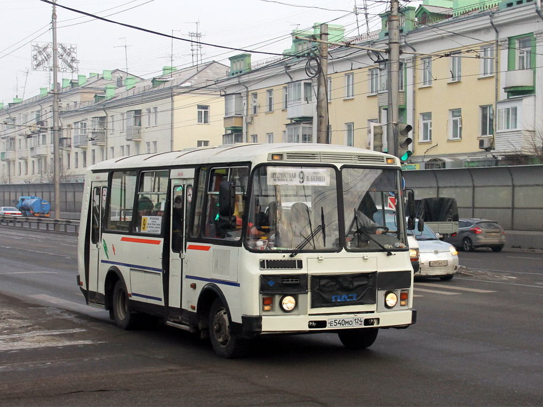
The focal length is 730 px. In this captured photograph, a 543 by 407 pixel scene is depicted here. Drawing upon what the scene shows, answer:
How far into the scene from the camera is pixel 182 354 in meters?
8.57

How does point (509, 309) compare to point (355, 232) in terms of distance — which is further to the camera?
point (509, 309)

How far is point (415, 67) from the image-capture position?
42.9 m

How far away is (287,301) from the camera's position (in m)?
7.64

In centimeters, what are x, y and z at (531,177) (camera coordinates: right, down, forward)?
(1141, -113, 3202)

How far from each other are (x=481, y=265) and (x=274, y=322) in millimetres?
17032

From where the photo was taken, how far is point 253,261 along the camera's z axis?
25.1ft

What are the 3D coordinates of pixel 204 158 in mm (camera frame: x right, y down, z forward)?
(-795, -538, 8781)

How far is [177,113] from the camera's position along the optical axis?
2605 inches

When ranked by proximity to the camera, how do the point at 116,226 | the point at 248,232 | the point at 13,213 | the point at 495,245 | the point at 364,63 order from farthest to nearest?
the point at 13,213, the point at 364,63, the point at 495,245, the point at 116,226, the point at 248,232

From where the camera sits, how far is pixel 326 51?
23.1 m

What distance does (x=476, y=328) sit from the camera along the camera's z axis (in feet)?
33.9

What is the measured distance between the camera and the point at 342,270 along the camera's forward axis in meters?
7.84

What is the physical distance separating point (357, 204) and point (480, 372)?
7.15ft

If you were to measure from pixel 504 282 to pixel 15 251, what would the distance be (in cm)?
1941

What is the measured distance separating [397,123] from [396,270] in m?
11.7

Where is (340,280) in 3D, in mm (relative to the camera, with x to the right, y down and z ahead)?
(739, 817, 7824)

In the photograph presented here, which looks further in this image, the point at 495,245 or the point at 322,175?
the point at 495,245

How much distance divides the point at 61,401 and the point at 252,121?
51631mm

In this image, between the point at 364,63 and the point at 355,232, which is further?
the point at 364,63

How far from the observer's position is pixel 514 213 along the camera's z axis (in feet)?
109

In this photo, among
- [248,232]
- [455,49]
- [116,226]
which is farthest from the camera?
[455,49]

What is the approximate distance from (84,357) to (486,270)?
1492 centimetres
